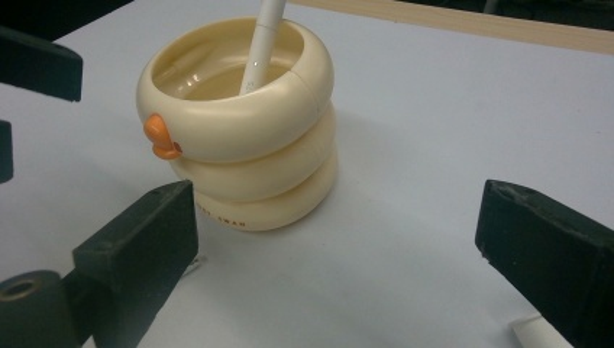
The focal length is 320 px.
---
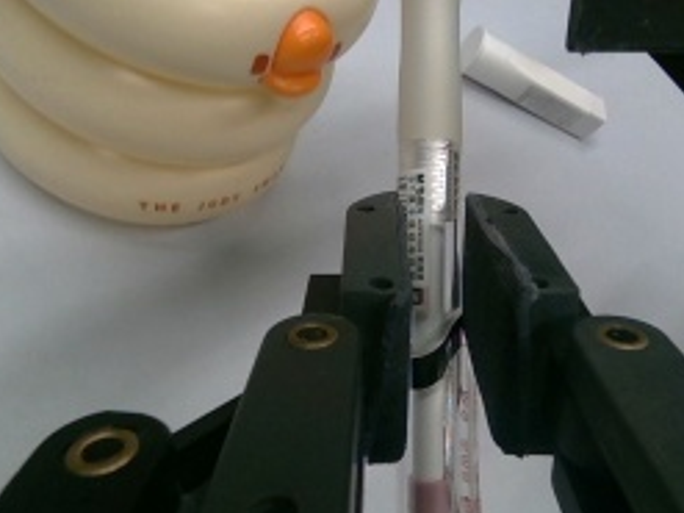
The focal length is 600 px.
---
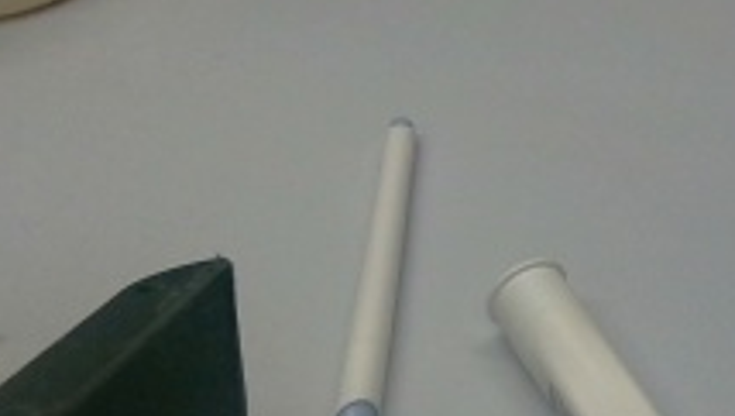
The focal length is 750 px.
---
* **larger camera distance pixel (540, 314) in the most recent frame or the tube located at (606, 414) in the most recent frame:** pixel (540, 314) in the most recent frame
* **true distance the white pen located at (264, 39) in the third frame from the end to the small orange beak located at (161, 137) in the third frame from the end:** 0.08 meters
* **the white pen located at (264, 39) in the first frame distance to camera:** 0.17 meters
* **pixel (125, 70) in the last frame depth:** 0.40 meters
